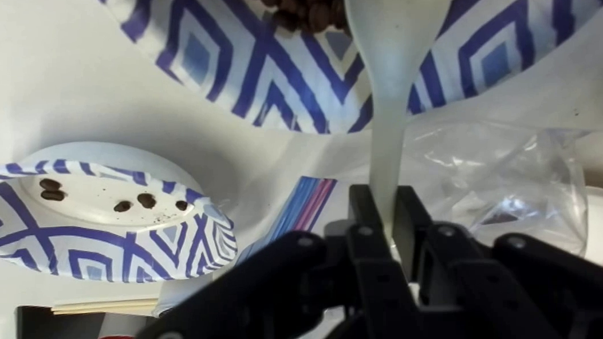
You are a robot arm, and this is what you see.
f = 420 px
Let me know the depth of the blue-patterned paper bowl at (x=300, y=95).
16 centimeters
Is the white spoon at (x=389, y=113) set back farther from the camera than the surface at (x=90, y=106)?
No
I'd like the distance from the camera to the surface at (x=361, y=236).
13 centimeters
